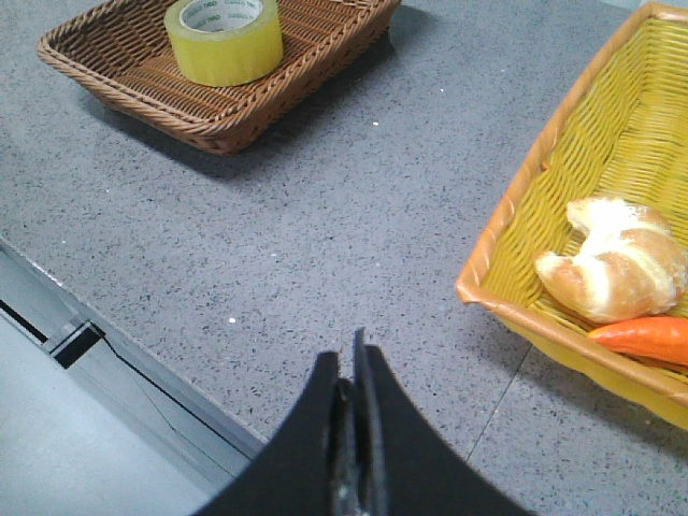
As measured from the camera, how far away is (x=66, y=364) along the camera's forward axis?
61.6cm

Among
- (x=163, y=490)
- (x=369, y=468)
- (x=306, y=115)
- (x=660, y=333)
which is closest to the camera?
(x=369, y=468)

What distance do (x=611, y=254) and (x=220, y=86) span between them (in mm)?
385

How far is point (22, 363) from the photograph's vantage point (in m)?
1.267

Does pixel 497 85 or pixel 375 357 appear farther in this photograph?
pixel 497 85

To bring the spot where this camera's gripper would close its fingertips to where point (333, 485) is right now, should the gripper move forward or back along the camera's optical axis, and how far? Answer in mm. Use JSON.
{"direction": "back", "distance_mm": 48}

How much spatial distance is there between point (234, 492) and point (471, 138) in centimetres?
45.9

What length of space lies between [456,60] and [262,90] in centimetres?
24.1

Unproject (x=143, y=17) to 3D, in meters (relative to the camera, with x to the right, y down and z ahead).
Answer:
(-0.207, -0.239, 0.561)

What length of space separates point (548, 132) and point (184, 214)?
0.291 metres

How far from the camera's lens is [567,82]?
1.755 ft

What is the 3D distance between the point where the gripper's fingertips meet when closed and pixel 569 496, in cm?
23.5

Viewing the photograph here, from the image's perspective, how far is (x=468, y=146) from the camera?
47.9cm

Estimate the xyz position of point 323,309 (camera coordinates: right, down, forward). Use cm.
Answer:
(-1.2, 4.5, 37.3)

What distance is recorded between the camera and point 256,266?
15.74 inches

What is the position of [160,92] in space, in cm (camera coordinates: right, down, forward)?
(-17.9, -15.1, 52.9)

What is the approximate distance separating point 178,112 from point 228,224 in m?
0.095

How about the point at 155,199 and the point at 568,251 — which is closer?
the point at 568,251

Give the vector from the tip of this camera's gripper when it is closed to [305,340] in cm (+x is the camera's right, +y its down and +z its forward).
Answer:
(-2.6, 3.2, 24.1)

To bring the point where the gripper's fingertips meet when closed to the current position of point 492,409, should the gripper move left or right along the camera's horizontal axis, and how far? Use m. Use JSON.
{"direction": "right", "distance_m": 0.089}

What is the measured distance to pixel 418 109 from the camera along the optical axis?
1.691 feet

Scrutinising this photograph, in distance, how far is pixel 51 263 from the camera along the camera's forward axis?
1.340ft

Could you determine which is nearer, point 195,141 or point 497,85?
point 195,141

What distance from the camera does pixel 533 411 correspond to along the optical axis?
32.1 centimetres

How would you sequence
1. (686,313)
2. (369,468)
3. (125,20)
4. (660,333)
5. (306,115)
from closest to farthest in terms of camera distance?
(369,468) → (660,333) → (686,313) → (306,115) → (125,20)

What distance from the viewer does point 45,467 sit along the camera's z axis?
1114mm

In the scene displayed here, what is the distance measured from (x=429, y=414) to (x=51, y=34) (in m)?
0.474
